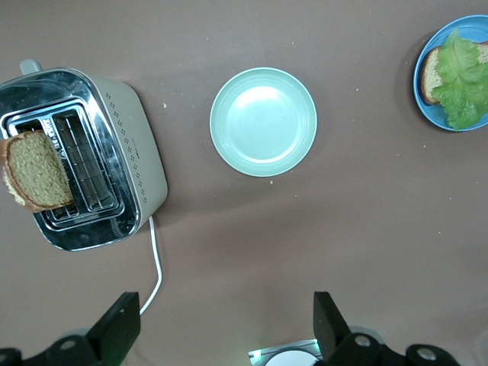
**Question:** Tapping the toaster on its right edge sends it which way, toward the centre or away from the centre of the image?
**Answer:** away from the centre

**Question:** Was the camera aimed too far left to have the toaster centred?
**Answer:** no

